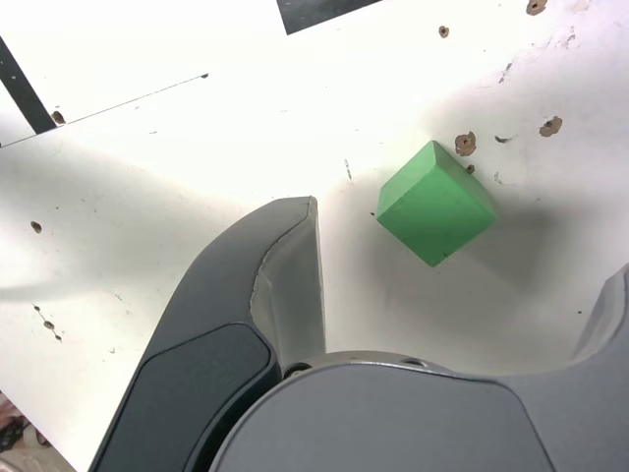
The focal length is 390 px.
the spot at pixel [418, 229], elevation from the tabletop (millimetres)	40
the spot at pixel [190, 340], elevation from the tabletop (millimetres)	165
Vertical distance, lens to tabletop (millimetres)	211
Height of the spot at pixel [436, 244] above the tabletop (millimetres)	40
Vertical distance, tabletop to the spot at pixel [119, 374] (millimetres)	0
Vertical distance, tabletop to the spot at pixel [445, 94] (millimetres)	0
